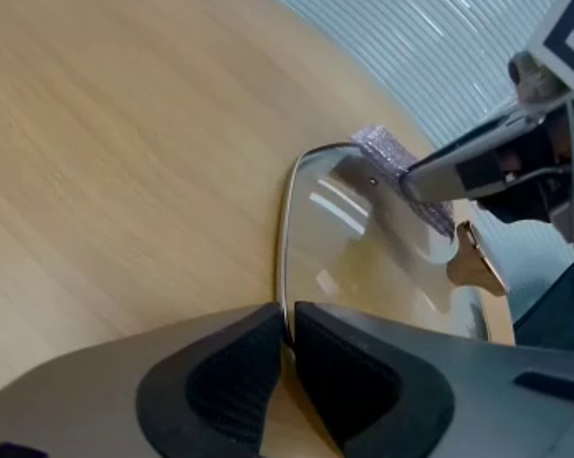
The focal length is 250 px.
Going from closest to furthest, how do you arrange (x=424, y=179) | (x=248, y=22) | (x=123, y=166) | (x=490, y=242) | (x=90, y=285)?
1. (x=90, y=285)
2. (x=123, y=166)
3. (x=424, y=179)
4. (x=248, y=22)
5. (x=490, y=242)

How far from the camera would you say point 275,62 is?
0.882ft

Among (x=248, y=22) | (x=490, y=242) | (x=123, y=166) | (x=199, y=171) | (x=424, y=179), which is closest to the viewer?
(x=123, y=166)

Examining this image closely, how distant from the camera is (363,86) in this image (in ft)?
1.519

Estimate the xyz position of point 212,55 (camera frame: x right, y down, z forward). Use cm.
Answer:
(-7.1, -16.2, 19.4)

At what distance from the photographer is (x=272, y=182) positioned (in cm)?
16.7

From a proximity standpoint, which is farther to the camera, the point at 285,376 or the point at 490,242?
the point at 490,242

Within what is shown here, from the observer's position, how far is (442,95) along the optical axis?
572mm

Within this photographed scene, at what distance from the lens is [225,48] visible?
214 mm

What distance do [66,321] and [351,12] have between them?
83.3cm

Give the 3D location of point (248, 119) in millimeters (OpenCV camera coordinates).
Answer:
(-30, -86, 183)

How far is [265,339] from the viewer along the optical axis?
3.97 inches

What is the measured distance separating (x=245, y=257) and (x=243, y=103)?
5.22 inches

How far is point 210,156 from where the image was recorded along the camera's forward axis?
14.4cm

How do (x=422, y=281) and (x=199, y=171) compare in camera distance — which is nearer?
(x=199, y=171)

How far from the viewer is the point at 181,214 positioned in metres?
0.118

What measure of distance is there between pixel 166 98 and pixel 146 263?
0.112 metres

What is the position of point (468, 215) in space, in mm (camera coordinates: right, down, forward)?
(414, -18, 501)

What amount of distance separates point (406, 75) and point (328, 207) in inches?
25.65

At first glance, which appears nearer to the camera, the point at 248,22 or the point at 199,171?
the point at 199,171

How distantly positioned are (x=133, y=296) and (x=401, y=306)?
177 millimetres

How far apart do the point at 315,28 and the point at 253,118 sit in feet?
1.836

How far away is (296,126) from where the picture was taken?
0.221 metres
